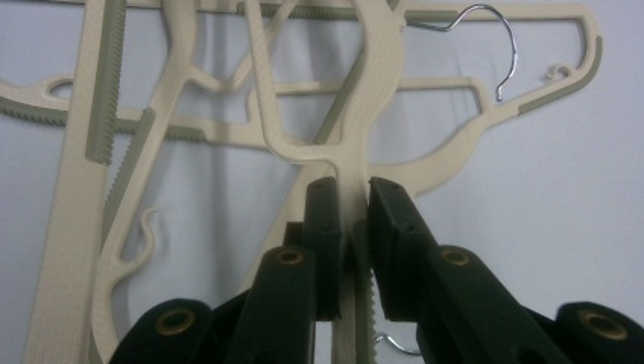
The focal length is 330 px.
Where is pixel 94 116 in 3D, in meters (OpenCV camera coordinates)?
(-0.070, -0.021, 0.102)

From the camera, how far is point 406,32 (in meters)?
0.216

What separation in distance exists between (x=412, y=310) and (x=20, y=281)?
15.0 cm

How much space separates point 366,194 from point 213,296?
91 mm

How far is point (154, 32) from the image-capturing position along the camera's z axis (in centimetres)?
16.7

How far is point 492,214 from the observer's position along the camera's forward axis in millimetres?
203

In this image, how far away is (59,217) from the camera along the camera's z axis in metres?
0.092

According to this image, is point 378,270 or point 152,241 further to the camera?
point 152,241

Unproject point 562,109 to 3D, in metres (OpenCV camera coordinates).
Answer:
(0.179, -0.053, 0.243)

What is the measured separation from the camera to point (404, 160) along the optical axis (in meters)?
0.195

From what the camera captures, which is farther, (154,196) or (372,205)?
(154,196)

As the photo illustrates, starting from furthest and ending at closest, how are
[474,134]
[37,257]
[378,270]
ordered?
[474,134], [37,257], [378,270]

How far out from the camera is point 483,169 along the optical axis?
0.687 ft

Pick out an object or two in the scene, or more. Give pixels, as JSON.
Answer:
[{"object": "hanger", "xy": [345, 97]}]

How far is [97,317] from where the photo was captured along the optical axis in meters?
0.113

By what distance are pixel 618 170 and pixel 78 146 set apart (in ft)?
1.079

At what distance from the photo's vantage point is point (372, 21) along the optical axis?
4.88 inches

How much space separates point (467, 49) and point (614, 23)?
0.168m
